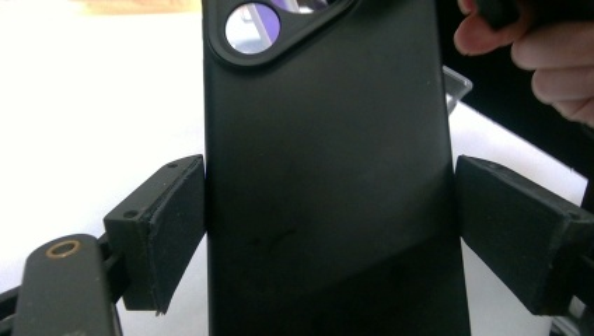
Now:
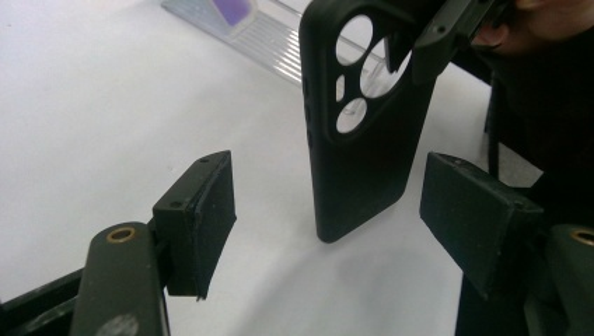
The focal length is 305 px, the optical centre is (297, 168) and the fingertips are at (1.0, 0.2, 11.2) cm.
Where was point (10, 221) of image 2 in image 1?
out of view
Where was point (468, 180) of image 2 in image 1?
[510, 186]
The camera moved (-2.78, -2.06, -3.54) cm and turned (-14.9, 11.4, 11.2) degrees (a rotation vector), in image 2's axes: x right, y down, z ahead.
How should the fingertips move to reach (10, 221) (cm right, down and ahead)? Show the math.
Same point in image 1: out of view, so can't triangulate
Depth by eye ≈ 18.3 cm
Right of the camera ≈ -17.4 cm
Down from the camera ≈ 3.3 cm
Offset = (right, down, depth) - fingertips = (-17.4, 3.3, 18.3) - (1.0, 0.2, 11.2) = (-18.4, 3.1, 7.1) cm
Between the fingers? no
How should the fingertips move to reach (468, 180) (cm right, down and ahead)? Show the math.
Same point in image 1: (510, 186)
Lens distortion: small
Corrected for the turn = (510, 186) rotated by (14.9, -11.4, -11.2) degrees = (427, 75)
Disparity in y = 75 - 180 = -105 px
Pixels from centre = 75 - 168 = -93 px
Depth = (focal length * move down - pixels from centre * move ahead) / disparity = (305 * (-2.06) - (-93) * (-3.54)) / (-105) = (-628.3 - 329.22) / (-105) = -957.52 / (-105) = 9.1 cm
Right of the camera = (x - centre x) * depth / focal length = (468 - 297) * 9.1 / 305 = 5.1 cm
Down from the camera = (y - centre y) * depth / focal length = (180 - 168) * 9.1 / 305 = 0.4 cm
Offset = (right, down, depth) - fingertips = (5.1, 0.4, 9.1) - (1.0, 0.2, 11.2) = (4.1, 0.2, -2.1) cm
Between the fingers? maybe
